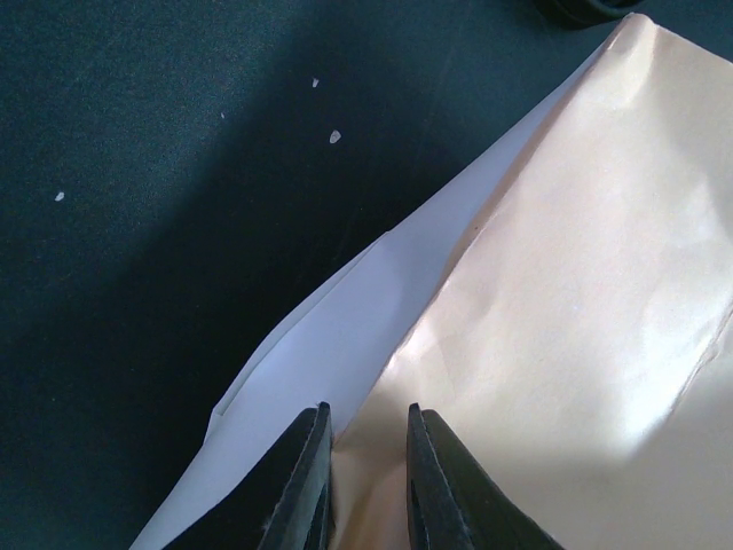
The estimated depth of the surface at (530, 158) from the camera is 9.6 centimetres.
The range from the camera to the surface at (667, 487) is 11.3 centimetres.
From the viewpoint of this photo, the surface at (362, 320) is 10.7 centimetres away.
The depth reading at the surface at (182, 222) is 12.8 centimetres.
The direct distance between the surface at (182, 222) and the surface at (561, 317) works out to 10.3 centimetres.
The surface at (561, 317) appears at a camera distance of 10.0 centimetres.
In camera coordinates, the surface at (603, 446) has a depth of 10.6 centimetres.
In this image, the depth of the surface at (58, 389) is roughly 12.0 centimetres.
